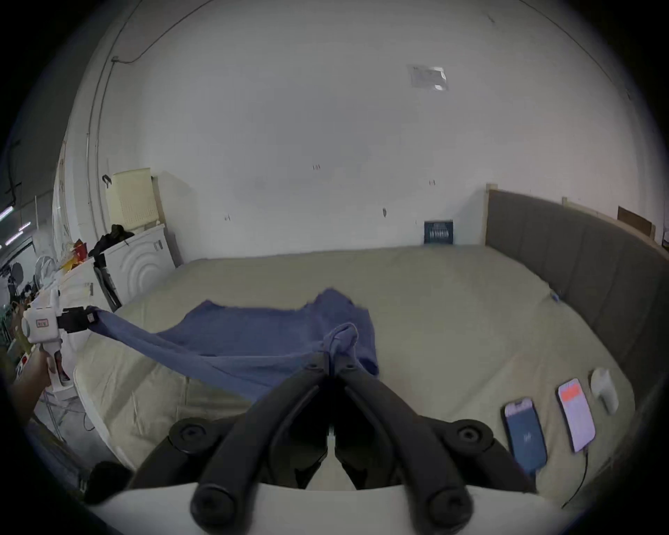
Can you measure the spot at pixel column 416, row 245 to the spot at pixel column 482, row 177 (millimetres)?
577
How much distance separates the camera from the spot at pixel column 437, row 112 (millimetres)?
742
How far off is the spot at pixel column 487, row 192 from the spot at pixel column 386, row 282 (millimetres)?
814
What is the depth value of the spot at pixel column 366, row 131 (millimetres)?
853
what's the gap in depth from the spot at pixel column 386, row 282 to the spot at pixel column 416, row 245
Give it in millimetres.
383
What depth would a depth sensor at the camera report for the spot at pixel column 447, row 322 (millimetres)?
432
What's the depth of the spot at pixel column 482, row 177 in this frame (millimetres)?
837
